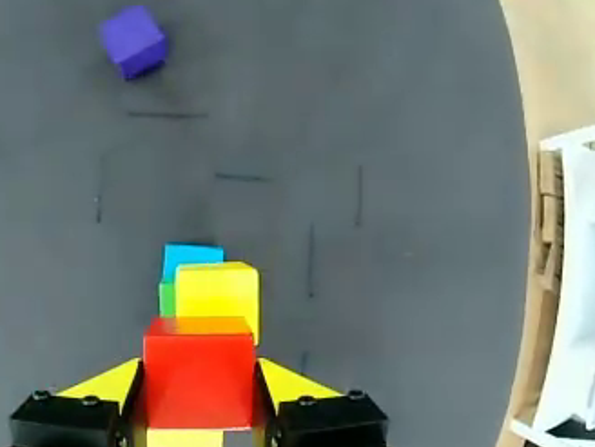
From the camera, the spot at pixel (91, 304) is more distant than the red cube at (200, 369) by 4.2 inches.
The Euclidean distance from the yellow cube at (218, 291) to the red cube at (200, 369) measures 1.7 inches.
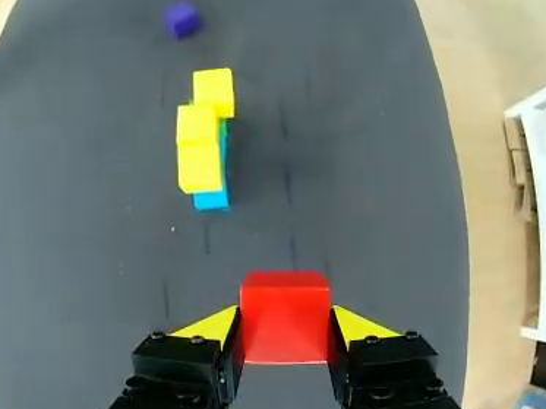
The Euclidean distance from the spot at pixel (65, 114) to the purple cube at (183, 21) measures 7.0 inches.
